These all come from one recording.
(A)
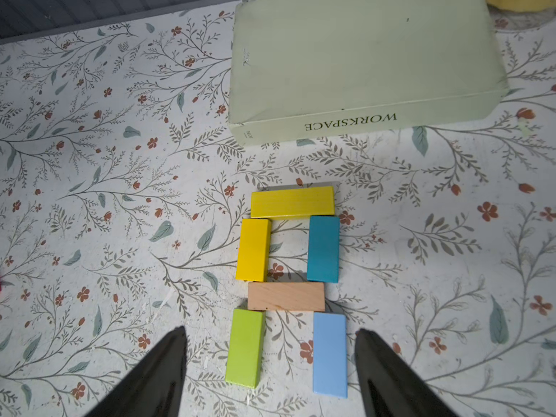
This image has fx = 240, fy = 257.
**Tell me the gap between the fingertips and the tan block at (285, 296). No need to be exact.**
about 144mm

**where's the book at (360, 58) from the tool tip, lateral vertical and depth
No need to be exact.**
right 91mm / up 105mm / forward 237mm

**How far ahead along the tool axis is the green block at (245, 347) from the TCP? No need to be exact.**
about 87mm

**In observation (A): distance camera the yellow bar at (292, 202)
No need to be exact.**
about 261mm

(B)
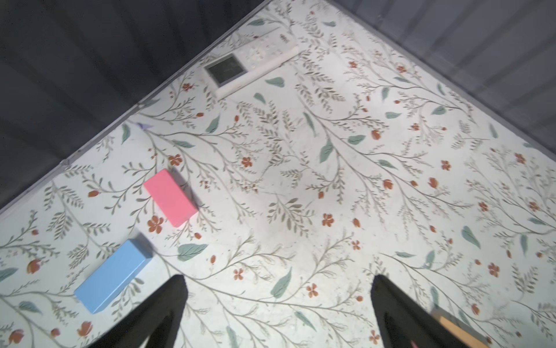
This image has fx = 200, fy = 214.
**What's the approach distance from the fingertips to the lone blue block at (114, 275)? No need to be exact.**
about 67mm

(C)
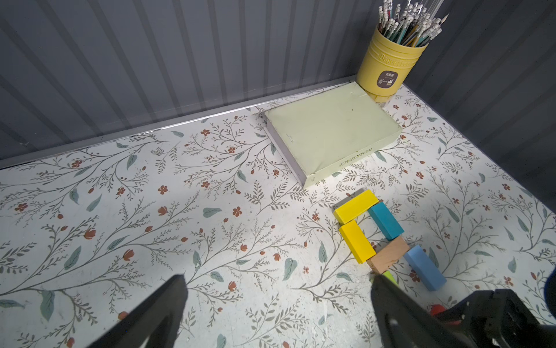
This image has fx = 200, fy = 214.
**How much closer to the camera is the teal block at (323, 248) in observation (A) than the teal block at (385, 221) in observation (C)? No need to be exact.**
109mm

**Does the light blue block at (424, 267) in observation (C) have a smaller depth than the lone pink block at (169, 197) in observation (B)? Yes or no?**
no

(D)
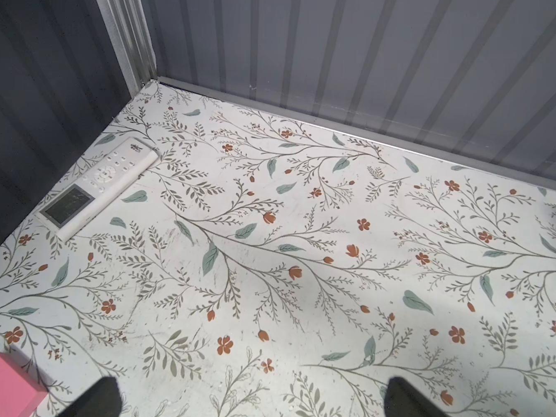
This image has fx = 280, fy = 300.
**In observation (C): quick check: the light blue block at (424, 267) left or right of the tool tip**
right

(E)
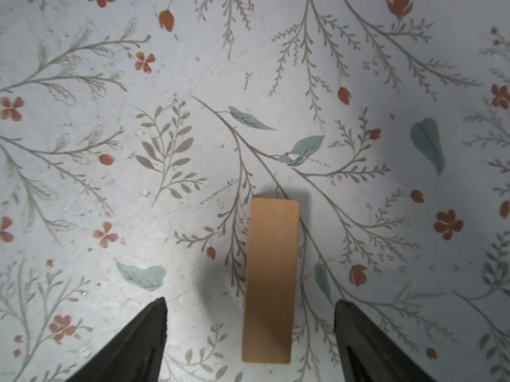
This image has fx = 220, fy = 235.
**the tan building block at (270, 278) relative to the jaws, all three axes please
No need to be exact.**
right 7mm / up 6mm / forward 13mm

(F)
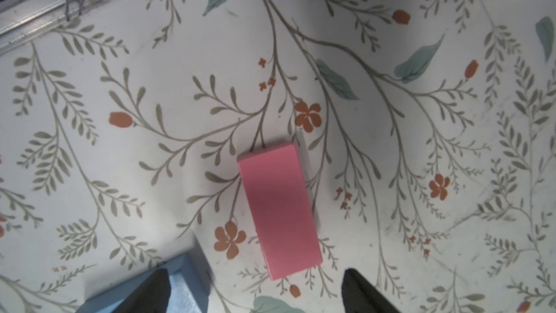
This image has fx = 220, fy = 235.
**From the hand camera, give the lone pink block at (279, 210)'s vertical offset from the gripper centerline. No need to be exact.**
up 18mm

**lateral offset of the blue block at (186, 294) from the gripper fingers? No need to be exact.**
left 33mm

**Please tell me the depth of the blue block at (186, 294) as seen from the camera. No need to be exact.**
about 105mm

